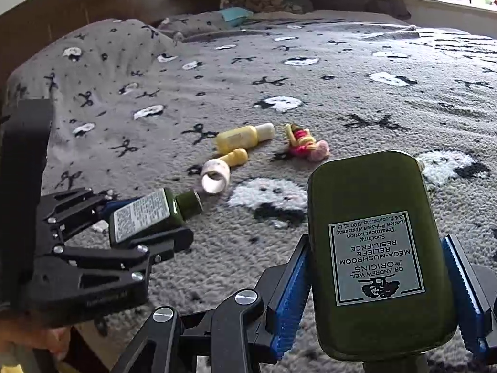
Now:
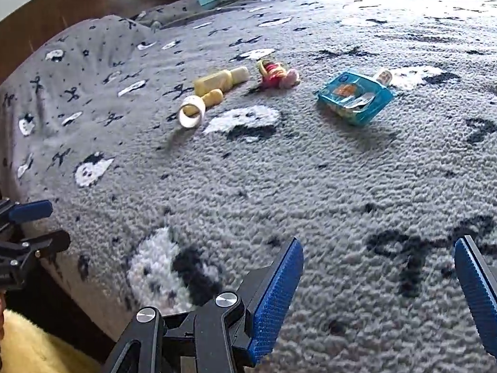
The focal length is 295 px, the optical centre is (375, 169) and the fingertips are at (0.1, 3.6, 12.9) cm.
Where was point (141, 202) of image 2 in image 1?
[164, 276]
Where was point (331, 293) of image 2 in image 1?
out of view
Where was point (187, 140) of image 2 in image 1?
[211, 210]
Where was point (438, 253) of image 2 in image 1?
out of view
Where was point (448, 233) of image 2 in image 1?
[467, 359]
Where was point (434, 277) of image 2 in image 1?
out of view
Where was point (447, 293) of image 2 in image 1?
out of view
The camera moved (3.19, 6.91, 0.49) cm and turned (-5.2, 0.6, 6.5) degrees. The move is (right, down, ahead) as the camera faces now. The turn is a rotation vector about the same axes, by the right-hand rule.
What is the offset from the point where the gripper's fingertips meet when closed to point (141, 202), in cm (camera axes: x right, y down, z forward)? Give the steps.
In image 1: (164, 276)
Lens distortion: too large to triangulate
Depth ≈ 20.4 cm
Right of the camera ≈ -21.4 cm
Down from the camera ≈ 3.0 cm
Offset = (right, down, depth) − fingertips = (-21.4, 3.0, 20.4) − (0.1, 3.6, 12.9) = (-21.5, -0.6, 7.5) cm
Between the fingers? no
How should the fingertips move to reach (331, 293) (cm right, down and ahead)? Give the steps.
In image 1: out of view, so can't triangulate
Depth ≈ 15.0 cm
Right of the camera ≈ -2.4 cm
Down from the camera ≈ 6.8 cm
Offset = (right, down, depth) − fingertips = (-2.4, 6.8, 15.0) − (0.1, 3.6, 12.9) = (-2.5, 3.2, 2.1) cm
Between the fingers? no
